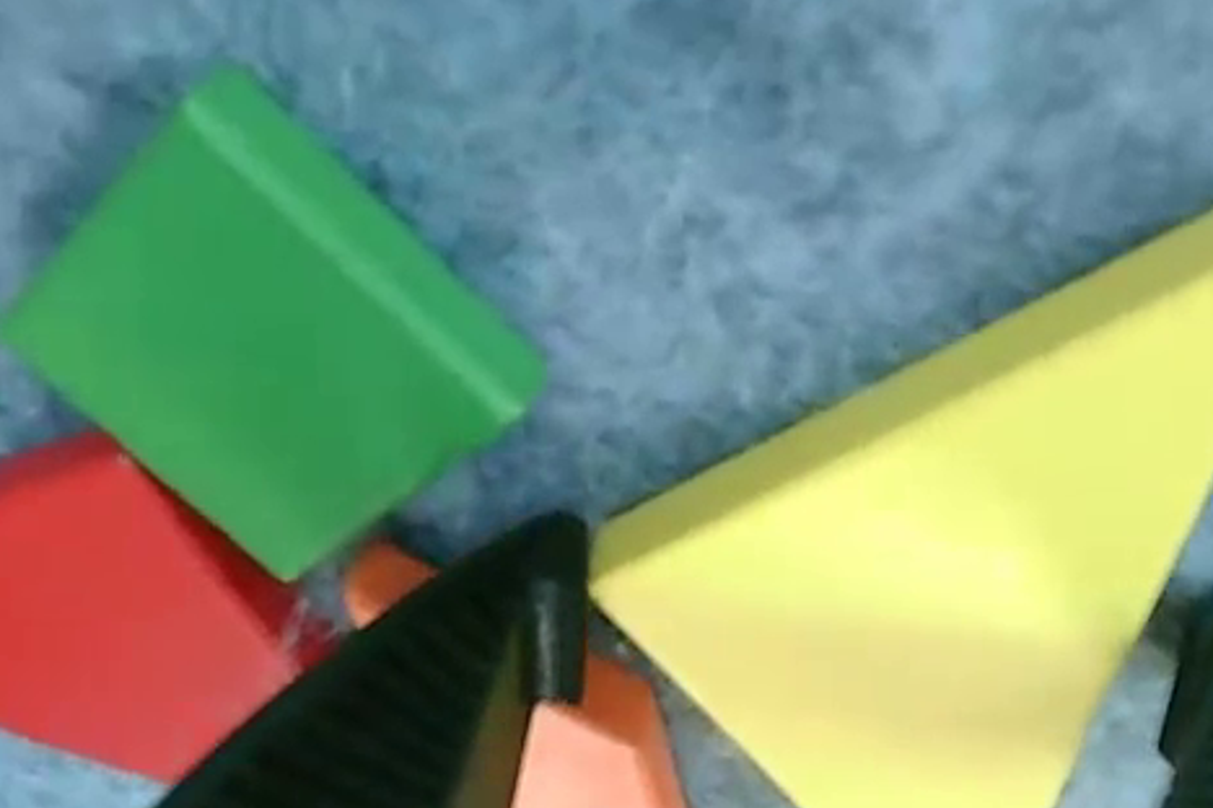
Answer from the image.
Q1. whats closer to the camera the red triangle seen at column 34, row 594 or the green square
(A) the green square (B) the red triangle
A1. A

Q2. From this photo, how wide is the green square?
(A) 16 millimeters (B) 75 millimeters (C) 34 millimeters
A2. C

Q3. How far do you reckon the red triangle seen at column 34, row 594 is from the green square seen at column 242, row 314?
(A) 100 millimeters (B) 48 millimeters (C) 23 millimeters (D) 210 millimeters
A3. B

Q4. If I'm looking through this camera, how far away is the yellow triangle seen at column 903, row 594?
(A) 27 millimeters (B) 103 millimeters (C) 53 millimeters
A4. B

